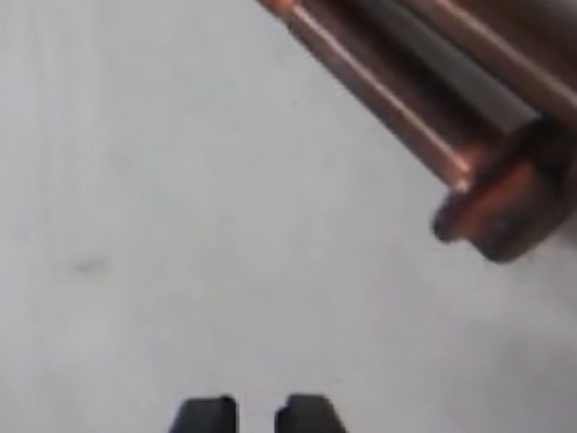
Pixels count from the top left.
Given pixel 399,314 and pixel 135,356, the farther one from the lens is pixel 135,356.
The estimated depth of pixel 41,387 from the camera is 239 millimetres.
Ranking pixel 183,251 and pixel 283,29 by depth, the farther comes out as pixel 183,251.
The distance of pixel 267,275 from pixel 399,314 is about 27 millimetres.
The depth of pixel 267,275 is 168 millimetres.
